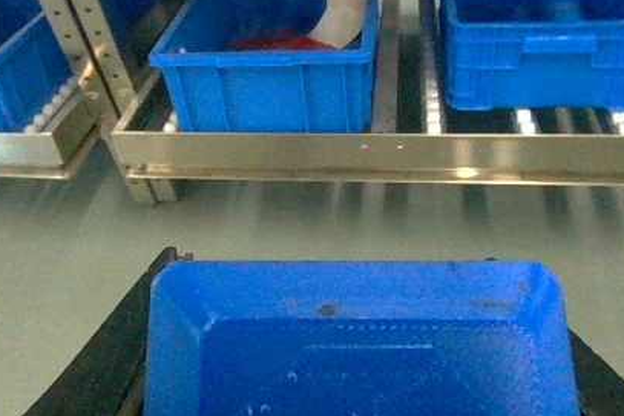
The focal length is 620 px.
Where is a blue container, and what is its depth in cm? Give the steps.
Location: (289, 364)
Endpoints: (147, 366), (572, 366)
Size in pixels = 572 − 147 = 425 px
True size ≈ 4.5 cm
Distance = focal length × true size / size in pixels = 620 × 4.5 / 425 = 6.6 cm
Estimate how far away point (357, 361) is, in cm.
6.3
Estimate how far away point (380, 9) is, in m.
1.380
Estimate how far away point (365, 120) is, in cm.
101.9
